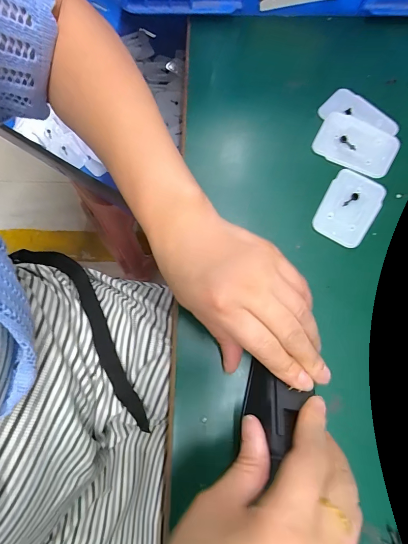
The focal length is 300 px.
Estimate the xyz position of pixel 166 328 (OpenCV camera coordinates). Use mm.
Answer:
(-40, 60, 321)

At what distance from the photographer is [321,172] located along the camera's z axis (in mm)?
274

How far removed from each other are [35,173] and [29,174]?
0.023 metres

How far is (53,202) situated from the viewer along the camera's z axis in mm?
1145

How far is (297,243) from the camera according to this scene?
0.255 meters

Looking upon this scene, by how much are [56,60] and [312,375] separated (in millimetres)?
275

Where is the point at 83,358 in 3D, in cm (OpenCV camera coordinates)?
(-12.6, 9.0, 31.4)

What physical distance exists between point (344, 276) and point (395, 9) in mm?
300

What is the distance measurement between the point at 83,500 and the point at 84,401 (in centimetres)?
14.0

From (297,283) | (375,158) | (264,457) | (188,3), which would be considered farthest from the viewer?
(188,3)

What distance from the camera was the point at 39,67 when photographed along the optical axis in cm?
20.7

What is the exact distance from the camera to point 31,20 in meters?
0.191

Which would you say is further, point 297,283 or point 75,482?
point 75,482

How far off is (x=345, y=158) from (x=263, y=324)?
18.8 cm

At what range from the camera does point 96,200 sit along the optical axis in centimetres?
61.1

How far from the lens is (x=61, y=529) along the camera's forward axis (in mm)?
330

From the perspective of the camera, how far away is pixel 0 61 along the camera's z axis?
187 millimetres

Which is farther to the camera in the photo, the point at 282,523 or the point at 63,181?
the point at 63,181

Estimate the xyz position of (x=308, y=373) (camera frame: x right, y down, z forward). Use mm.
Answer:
(68, 66, 198)

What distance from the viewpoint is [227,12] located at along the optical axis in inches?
12.63

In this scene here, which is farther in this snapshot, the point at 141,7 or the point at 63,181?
the point at 63,181

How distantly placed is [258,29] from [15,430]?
46.1 cm

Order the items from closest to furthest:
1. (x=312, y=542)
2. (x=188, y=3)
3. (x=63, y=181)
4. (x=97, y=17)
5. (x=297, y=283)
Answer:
1. (x=312, y=542)
2. (x=297, y=283)
3. (x=97, y=17)
4. (x=188, y=3)
5. (x=63, y=181)
